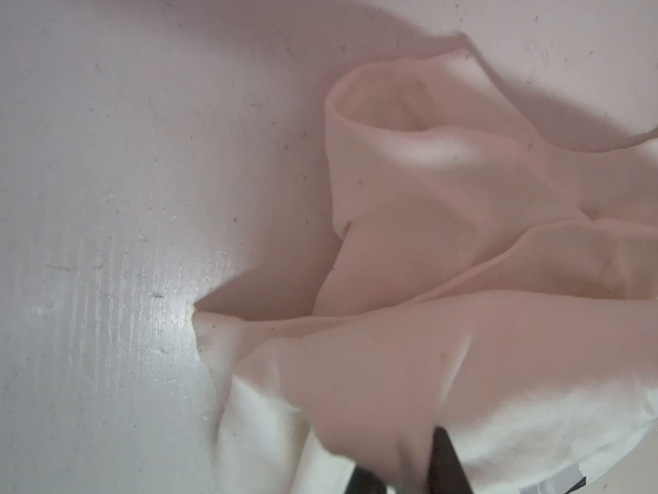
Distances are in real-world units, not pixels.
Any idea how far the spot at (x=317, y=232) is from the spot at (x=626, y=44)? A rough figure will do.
Approximately 0.16 m.
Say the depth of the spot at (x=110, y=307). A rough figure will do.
0.16 m, roughly.
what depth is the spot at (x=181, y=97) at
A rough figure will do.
The camera is 0.13 m from the spot at (x=181, y=97).
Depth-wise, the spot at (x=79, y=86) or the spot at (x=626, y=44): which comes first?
The spot at (x=79, y=86), it seems.
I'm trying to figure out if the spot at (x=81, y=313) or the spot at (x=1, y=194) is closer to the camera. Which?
The spot at (x=1, y=194) is closer.
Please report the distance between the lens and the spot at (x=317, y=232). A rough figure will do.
The depth is 0.16 m.
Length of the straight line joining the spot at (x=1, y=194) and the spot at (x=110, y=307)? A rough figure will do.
Straight line: 0.05 m.
